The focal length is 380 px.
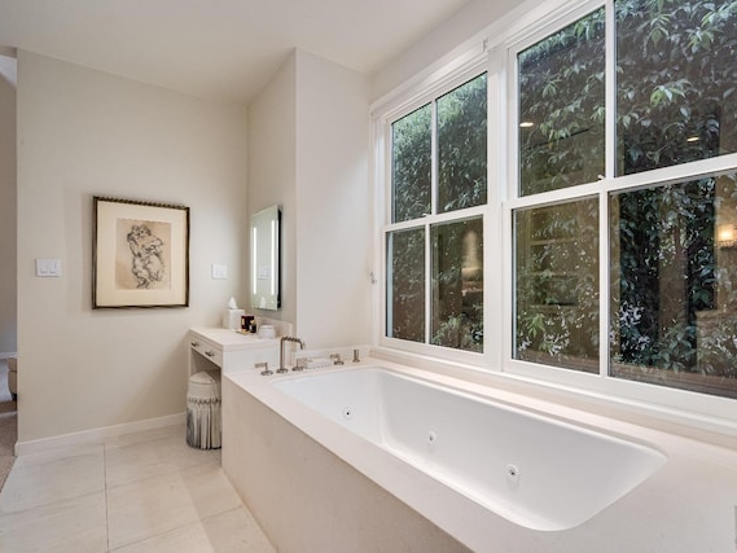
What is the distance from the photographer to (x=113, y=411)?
2.72m

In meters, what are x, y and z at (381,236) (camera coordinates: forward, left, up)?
(2.77, -0.09, 0.29)

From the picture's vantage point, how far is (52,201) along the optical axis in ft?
8.27

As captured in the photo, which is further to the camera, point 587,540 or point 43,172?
point 43,172

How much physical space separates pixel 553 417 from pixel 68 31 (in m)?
3.33

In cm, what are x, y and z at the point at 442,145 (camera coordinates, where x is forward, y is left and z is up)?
(239, -46, 81)

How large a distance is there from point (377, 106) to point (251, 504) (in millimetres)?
2550

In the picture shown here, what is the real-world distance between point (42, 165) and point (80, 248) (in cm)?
57

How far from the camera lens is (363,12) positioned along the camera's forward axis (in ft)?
7.06

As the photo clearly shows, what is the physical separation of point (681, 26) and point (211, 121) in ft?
9.81

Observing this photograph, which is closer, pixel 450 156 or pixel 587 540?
pixel 587 540

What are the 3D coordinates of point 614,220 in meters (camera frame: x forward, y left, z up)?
(1.58, -1.01, 0.23)

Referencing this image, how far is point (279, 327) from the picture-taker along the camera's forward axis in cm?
266

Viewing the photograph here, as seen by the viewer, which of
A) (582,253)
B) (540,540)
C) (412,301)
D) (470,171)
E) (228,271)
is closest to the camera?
(540,540)

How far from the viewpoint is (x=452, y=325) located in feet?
7.56

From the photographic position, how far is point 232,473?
207 cm

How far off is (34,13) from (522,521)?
352 cm

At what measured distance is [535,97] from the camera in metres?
1.88

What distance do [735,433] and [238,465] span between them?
204cm

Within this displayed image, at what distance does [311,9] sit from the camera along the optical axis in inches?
83.8

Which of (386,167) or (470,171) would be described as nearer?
(470,171)

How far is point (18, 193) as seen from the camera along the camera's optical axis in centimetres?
241

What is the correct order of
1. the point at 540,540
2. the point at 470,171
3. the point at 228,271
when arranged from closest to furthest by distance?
1. the point at 540,540
2. the point at 470,171
3. the point at 228,271
